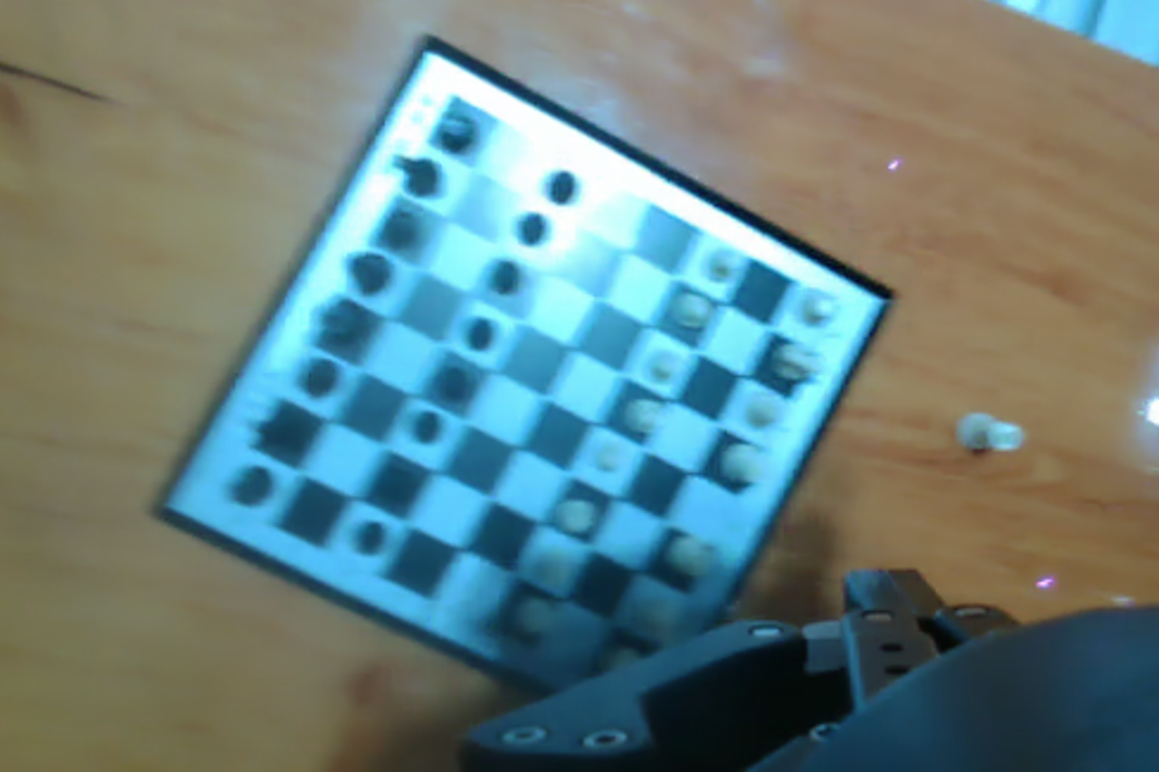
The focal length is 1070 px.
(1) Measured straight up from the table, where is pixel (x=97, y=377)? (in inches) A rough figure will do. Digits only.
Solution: 0
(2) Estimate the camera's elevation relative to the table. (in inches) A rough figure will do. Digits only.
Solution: 18
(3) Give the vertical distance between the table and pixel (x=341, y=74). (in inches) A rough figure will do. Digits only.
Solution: 0
